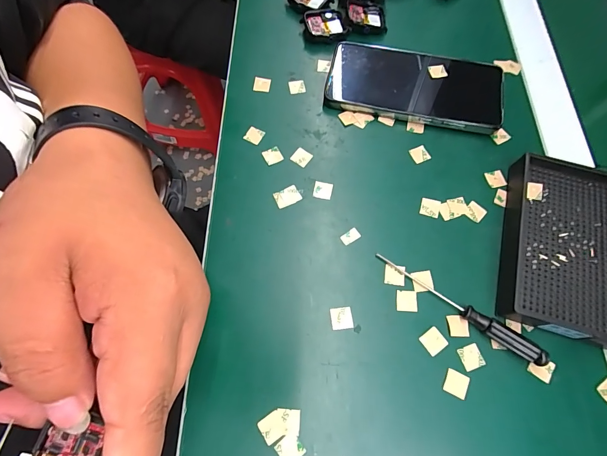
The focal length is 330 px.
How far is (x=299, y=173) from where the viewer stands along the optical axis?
287 mm

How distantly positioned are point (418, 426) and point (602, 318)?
15.3 centimetres

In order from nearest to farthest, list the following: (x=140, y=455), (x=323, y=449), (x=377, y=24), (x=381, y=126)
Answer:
(x=140, y=455), (x=323, y=449), (x=381, y=126), (x=377, y=24)

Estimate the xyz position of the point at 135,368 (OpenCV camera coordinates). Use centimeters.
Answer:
(-5.7, 4.7, 11.0)

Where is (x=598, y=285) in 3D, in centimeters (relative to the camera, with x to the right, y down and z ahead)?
(21.7, 4.3, 24.1)

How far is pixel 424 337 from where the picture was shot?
23.9 centimetres

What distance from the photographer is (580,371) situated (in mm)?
233

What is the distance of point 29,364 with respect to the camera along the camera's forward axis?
10.9cm

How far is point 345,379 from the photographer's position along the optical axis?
229mm

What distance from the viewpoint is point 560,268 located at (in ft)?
0.81

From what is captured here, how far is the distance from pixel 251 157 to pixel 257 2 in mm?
203

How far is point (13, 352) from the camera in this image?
0.11 m

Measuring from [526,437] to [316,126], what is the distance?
0.29 metres

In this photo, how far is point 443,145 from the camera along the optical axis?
0.30m

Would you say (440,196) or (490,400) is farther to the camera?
(440,196)

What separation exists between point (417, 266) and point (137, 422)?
21.1 cm

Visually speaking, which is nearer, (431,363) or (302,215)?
(431,363)

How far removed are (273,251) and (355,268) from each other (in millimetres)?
67

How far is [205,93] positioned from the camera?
830mm

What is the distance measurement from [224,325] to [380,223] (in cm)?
14.8

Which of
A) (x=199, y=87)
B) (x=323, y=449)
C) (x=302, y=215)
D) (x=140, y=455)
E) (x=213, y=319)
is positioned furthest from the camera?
(x=199, y=87)

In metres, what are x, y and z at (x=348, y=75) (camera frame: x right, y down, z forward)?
(0.043, -0.147, 0.316)

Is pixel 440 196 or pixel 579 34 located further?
pixel 579 34
